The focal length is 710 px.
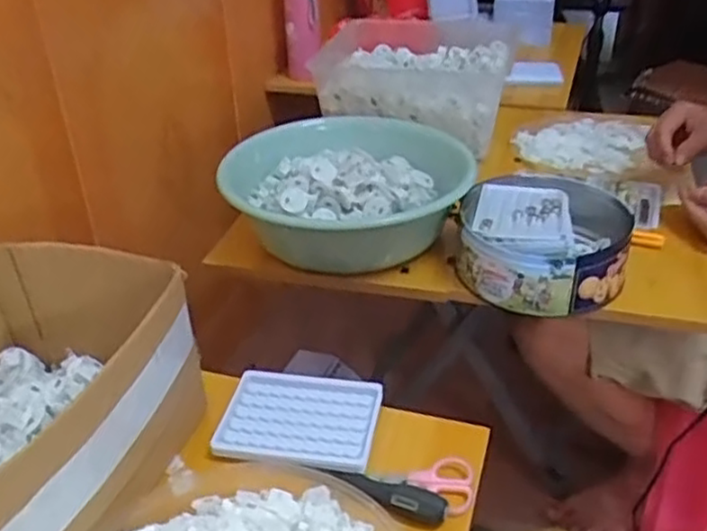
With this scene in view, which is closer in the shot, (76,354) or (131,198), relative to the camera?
(76,354)

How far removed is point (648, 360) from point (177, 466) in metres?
0.538

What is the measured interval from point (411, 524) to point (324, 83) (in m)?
0.665

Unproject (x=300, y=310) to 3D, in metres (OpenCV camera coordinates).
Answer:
(-0.101, 0.086, 1.374)

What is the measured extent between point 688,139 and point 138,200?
2.630 ft

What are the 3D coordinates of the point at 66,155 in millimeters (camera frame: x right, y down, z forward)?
(-362, -139, 898)

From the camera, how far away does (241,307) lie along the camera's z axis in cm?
137.7

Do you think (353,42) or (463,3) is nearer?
(353,42)

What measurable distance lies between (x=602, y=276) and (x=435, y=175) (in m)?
0.253

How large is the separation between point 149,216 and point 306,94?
353 millimetres

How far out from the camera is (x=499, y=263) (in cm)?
73.1

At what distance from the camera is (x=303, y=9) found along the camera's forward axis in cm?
122.4

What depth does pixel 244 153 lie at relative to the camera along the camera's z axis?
84.7 cm

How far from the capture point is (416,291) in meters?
0.797

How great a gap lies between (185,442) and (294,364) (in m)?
0.826

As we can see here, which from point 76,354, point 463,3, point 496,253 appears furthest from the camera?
point 463,3

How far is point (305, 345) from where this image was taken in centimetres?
144.2

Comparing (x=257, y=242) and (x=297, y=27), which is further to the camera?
(x=297, y=27)

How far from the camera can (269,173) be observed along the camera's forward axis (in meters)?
0.888

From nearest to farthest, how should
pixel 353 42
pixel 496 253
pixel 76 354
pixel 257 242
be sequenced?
pixel 76 354 < pixel 496 253 < pixel 257 242 < pixel 353 42

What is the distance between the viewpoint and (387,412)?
0.640 meters

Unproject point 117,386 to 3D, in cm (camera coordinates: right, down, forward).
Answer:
(-16.7, 8.5, 50.4)

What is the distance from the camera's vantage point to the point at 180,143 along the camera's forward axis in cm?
113.2
